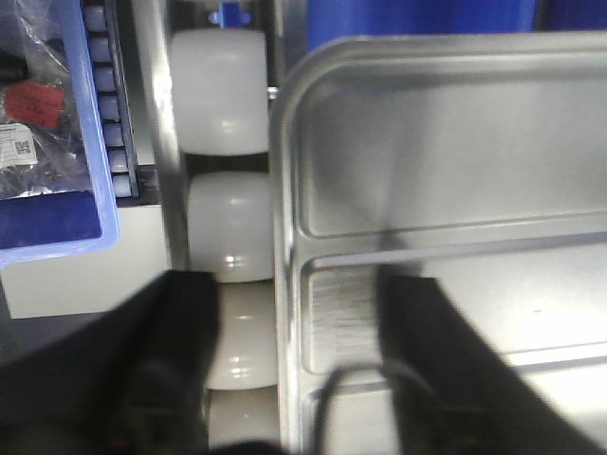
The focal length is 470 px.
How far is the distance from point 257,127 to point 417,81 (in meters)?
0.040

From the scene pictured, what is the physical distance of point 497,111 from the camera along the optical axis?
4.21 inches

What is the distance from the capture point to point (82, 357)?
0.250ft

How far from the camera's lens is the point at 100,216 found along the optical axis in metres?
0.525

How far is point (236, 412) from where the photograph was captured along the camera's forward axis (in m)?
0.138

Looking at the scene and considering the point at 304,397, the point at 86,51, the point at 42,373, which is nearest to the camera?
the point at 42,373

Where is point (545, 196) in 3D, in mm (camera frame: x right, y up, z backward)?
(65, 3, -121)

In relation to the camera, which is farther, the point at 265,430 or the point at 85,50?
the point at 85,50

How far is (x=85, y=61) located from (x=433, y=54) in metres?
0.446

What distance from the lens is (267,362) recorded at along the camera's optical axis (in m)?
0.130

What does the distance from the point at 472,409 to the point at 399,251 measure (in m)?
0.049

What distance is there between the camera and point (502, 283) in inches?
5.40

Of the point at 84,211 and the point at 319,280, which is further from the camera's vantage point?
the point at 84,211

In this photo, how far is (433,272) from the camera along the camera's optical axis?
126 millimetres

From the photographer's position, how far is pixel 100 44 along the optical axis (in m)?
0.516

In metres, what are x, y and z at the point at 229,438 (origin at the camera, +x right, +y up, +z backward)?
(-0.018, -0.067, -0.137)

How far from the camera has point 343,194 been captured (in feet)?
0.356

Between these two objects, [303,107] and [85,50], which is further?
[85,50]

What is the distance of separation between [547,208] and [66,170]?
575 mm

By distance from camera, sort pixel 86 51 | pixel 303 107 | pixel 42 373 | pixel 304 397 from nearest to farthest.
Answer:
pixel 42 373, pixel 303 107, pixel 304 397, pixel 86 51

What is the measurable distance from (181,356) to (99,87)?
0.522m

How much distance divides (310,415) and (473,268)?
62mm

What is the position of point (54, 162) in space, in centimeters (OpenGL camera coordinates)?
(-28.9, 5.5, -57.5)
